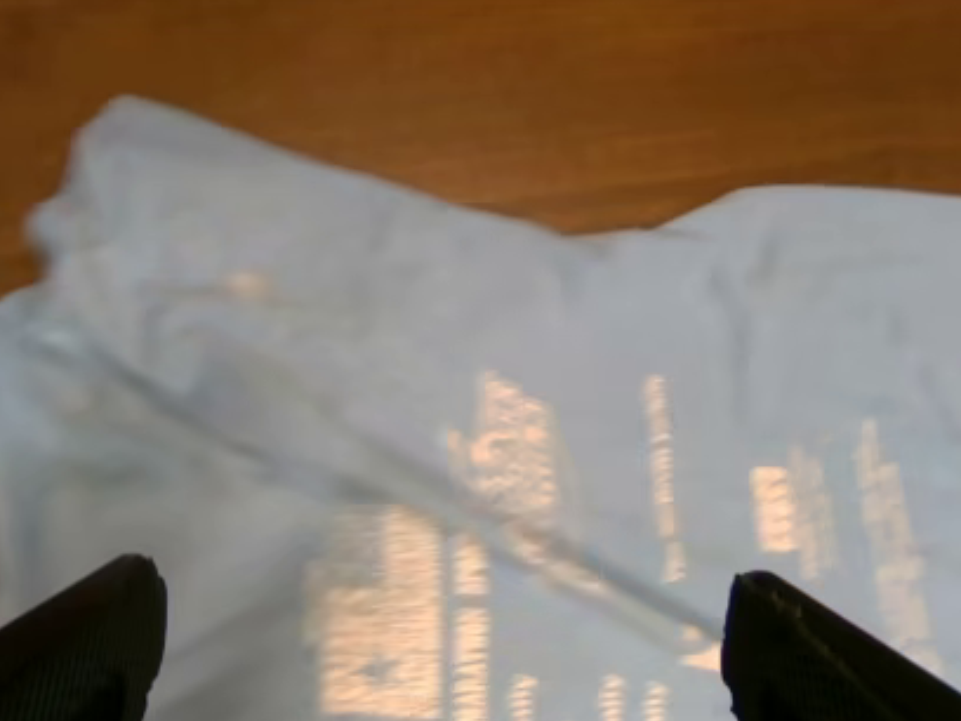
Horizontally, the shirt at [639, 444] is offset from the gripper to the right.
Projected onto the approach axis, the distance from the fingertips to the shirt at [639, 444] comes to 9.4 inches.
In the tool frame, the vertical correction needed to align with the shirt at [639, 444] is 5.6 inches down.
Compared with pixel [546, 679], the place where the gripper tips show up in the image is higher.
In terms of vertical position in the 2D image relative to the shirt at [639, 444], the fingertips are further down.
